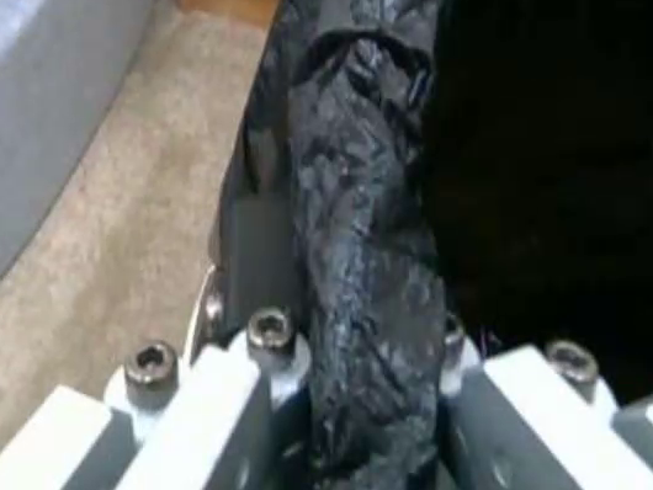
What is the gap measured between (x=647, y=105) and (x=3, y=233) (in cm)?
54.6

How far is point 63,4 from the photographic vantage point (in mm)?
563

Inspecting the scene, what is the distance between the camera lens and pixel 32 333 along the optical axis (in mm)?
548

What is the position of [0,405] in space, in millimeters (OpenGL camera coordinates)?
(-290, -107, -510)

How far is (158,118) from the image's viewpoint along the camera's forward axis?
70.8 cm

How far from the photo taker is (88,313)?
567 mm

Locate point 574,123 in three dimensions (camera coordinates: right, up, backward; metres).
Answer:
(0.083, 0.031, -0.210)

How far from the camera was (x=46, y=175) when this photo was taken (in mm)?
595

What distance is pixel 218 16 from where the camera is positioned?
2.694ft

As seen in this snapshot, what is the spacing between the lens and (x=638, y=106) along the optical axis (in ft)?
0.680

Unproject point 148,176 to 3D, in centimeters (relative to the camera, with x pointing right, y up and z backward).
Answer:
(-20.3, 5.9, -66.0)

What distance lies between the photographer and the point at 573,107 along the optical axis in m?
0.207

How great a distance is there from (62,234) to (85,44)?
15.7cm

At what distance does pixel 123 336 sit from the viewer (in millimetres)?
560
